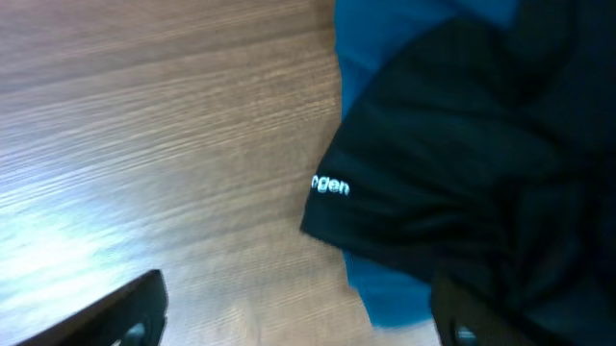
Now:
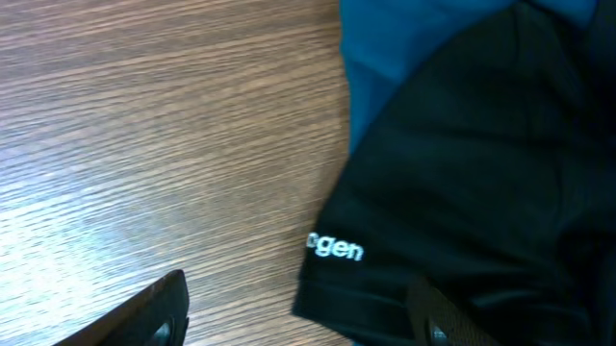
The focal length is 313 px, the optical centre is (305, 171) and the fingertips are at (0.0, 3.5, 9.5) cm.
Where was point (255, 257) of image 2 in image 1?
[275, 194]
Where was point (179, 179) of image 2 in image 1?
[222, 139]
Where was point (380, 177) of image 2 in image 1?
[363, 139]
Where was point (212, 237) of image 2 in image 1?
[244, 181]
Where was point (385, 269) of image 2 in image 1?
[364, 201]
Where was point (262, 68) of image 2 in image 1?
[280, 63]
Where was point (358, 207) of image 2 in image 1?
[347, 158]
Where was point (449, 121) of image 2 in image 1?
[414, 100]
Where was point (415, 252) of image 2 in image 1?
[388, 192]
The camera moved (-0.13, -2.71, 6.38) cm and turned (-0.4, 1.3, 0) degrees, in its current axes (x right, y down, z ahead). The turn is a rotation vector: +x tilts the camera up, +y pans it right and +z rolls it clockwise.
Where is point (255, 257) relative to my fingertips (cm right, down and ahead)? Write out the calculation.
Same point in image 1: (275, 194)
Lens distortion: small
Corrected for the turn = (275, 194) rotated by (0.4, -1.3, 0) degrees = (268, 192)
Shift in y = 192 - 257 = -65 px
Pixels from centre = 192 - 171 = 21 px
Depth = (focal length × move down - pixels from centre × move ahead) / shift = (313 × (-2.71) - 21 × 6.38) / (-65) = (-848.23 - 133.98) / (-65) = -982.21 / (-65) = 15.1 cm
Right of the camera = (x - centre x) × depth / focal length = (255 - 305) × 15.1 / 313 = -2.4 cm
Down from the camera = (y - centre y) × depth / focal length = (257 - 171) × 15.1 / 313 = 4.1 cm
Offset = (right, down, depth) - fingertips = (-2.4, 4.1, 15.1) - (0.0, 3.5, 9.5) = (-2.4, 0.6, 5.6) cm
Between the fingers? no
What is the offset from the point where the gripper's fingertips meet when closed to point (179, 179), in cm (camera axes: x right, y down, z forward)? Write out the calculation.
Same point in image 1: (222, 139)
Lens distortion: small
Corrected for the turn = (222, 139) rotated by (0.4, -1.3, 0) degrees = (214, 137)
Shift in y = 137 - 179 = -42 px
Pixels from centre = 137 - 171 = -34 px
Depth = (focal length × move down - pixels from centre × move ahead) / shift = (313 × (-2.71) - (-34) × 6.38) / (-42) = (-848.23 - (-216.92)) / (-42) = -631.31 / (-42) = 15.0 cm
Right of the camera = (x - centre x) × depth / focal length = (179 - 305) × 15.0 / 313 = -6.0 cm
Down from the camera = (y - centre y) × depth / focal length = (179 - 171) × 15.0 / 313 = 0.4 cm
Offset = (right, down, depth) - fingertips = (-6.0, 0.4, 15.0) - (0.0, 3.5, 9.5) = (-6.0, -3.1, 5.5) cm
Between the fingers? no
